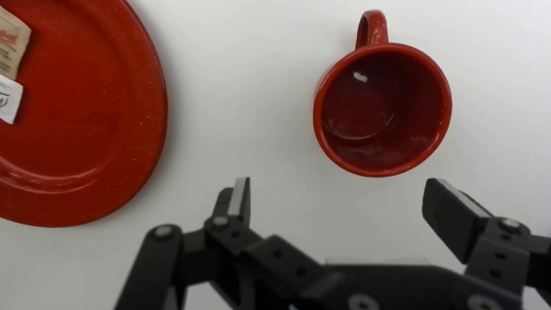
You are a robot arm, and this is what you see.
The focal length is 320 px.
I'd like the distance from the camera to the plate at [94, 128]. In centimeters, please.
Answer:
Close to 30.8 cm.
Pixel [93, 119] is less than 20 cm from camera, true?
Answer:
no
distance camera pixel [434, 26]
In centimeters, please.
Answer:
That's 27.3 cm.
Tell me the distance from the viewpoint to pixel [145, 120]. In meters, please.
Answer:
Somewhere near 0.292 m.
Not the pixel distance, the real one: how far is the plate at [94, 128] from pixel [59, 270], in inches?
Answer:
I get 7.1 in.
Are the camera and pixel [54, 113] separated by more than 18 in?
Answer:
no
